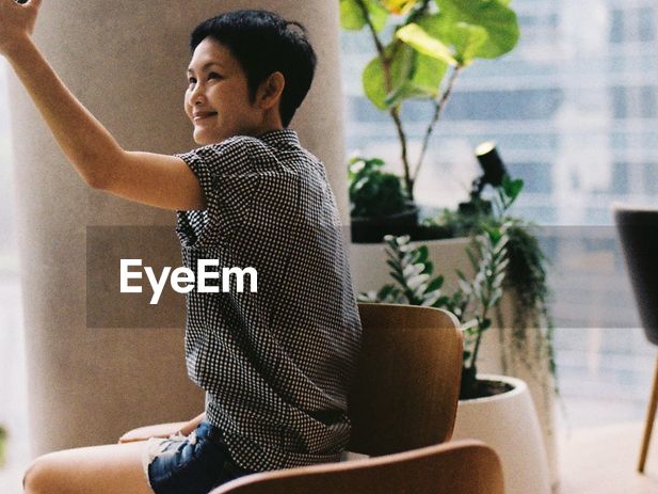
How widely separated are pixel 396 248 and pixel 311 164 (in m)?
1.25

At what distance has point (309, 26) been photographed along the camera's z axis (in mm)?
3155

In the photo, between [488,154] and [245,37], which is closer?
[245,37]

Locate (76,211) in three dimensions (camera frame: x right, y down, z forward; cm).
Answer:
(-60, -8, 305)

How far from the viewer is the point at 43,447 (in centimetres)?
318

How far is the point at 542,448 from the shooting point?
362cm

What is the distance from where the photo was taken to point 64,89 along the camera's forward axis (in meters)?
2.07

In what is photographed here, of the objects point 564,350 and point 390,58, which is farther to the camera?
point 564,350

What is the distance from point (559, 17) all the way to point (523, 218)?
137 centimetres

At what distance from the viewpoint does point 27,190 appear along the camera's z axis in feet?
10.3

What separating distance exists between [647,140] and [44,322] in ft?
9.86

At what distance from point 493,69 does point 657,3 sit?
0.73 m

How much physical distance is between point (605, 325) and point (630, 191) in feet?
1.82

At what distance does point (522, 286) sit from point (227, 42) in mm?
2008

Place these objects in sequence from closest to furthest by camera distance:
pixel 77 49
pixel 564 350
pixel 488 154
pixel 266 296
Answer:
pixel 266 296, pixel 77 49, pixel 488 154, pixel 564 350

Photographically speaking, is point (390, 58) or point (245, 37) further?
point (390, 58)

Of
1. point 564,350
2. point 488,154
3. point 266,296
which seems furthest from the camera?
point 564,350

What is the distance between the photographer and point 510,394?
3508 mm

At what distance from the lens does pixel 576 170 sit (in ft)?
17.3

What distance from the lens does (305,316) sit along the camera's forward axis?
2.23 meters

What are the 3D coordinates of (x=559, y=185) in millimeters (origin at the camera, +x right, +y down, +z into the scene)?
(926, -248, 5274)

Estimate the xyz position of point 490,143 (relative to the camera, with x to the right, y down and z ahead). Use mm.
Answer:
(557, -358, 4539)

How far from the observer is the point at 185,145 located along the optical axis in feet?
9.91
